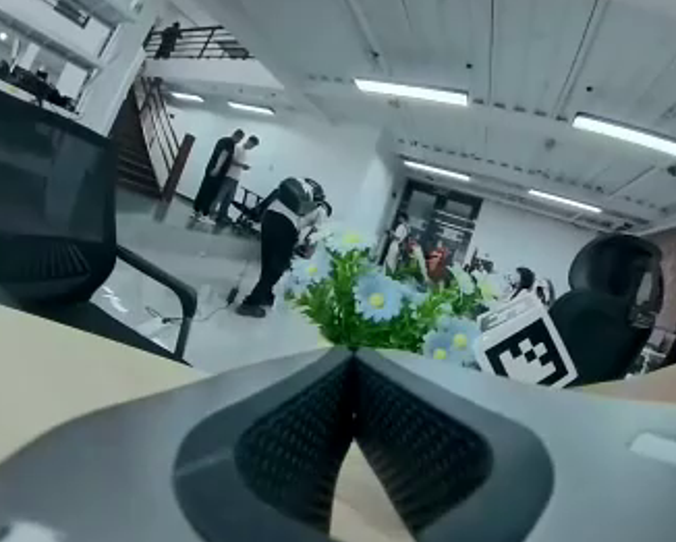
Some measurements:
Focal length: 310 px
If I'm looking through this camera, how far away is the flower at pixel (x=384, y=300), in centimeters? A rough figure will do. 28
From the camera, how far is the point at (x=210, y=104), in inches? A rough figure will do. 182
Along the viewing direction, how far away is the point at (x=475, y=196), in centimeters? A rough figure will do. 441
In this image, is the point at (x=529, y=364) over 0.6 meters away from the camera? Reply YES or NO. NO
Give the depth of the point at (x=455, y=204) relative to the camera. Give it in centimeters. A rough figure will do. 451
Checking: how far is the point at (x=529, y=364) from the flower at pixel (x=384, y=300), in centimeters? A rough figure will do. 13
